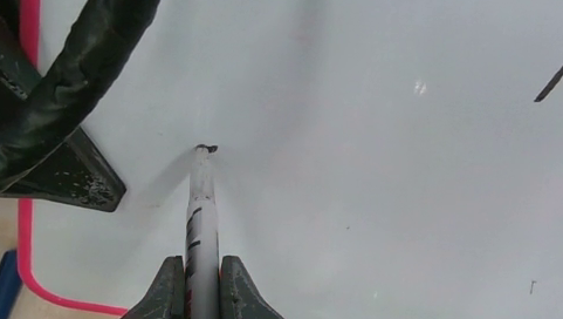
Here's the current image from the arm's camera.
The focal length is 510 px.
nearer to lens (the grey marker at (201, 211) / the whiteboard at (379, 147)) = The grey marker
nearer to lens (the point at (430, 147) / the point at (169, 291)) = The point at (169, 291)
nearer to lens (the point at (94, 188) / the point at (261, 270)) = The point at (94, 188)
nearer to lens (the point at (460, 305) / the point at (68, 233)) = The point at (68, 233)
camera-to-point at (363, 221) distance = 8 in
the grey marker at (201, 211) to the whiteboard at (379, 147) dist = 3 in
